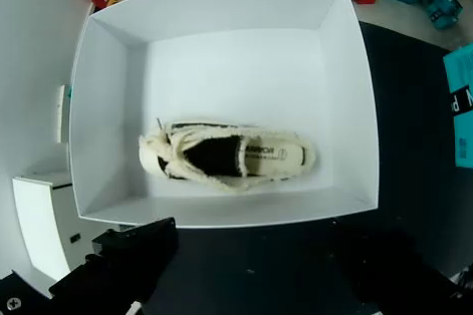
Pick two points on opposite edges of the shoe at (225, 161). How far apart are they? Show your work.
Actual size ≈ 8.3 cm
Endpoints: (223, 190), (229, 125)
Apparent size = √((229 - 223)² + (190 - 125)²) = 65 px
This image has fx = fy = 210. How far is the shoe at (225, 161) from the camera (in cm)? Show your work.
Depth = focal length · actual size / apparent size = 210 · 8.3 / 65 = 26.8 cm
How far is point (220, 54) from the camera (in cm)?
33.8
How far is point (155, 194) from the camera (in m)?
0.341
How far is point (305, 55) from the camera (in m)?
0.338
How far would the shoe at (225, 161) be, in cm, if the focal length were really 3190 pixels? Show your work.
Depth = focal length · actual size / apparent size = 3190 · 8.3 / 65 = 407.3 cm
